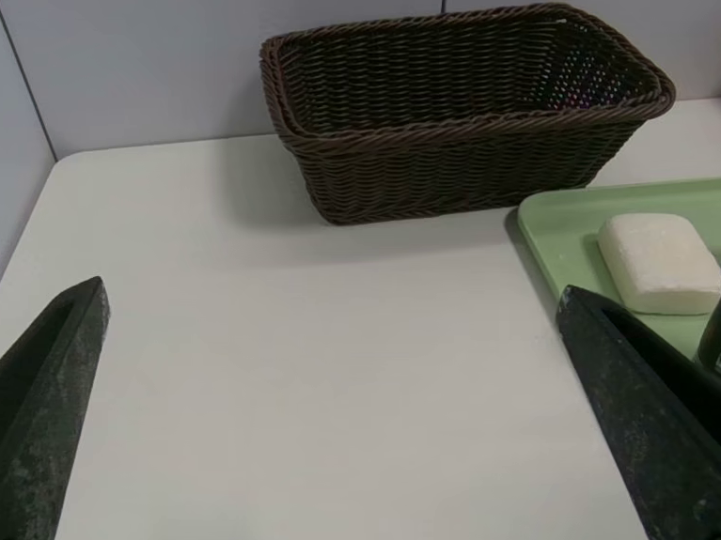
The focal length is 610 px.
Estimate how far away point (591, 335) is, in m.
0.111
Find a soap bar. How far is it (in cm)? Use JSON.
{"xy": [658, 257], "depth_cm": 41.0}
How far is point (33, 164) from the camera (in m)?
0.593
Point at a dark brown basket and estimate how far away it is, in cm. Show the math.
Position in the image: (503, 131)
Opposite edges: (277, 131), (674, 89)
Size in pixels = √((674 - 277)² + (131 - 89)²) = 399 px
Physical size ≈ 29.0 cm
Depth = focal length · physical size / size in pixels = 610 · 29.0 / 399 = 44.3 cm
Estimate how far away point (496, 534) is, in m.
0.312
